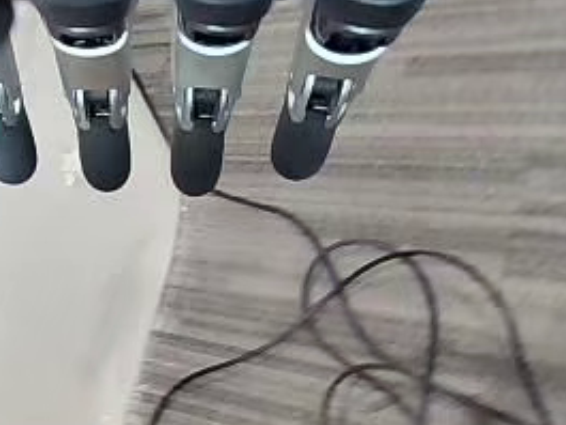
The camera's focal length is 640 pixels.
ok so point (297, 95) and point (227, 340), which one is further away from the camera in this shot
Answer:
Point (227, 340)
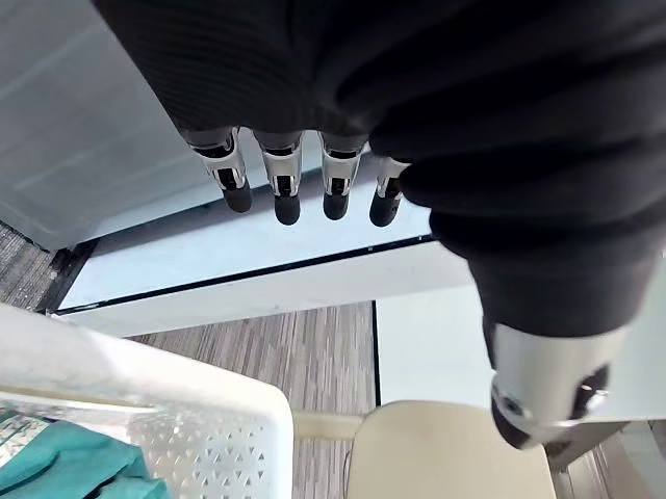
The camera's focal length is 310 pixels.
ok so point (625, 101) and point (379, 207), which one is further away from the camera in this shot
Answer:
Point (379, 207)
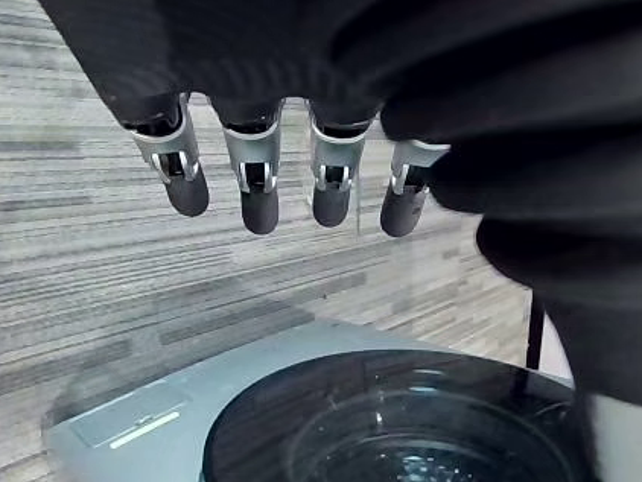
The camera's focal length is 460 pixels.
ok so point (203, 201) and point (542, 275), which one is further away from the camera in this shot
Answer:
Point (203, 201)
